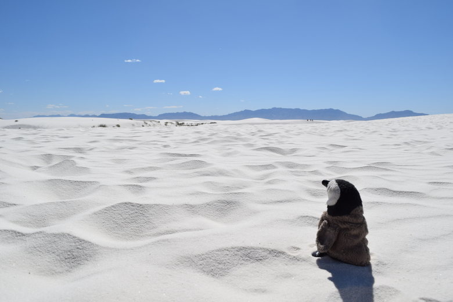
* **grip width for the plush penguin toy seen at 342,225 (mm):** 107
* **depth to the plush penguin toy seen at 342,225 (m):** 0.763
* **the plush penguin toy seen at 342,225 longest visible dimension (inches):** 7.3
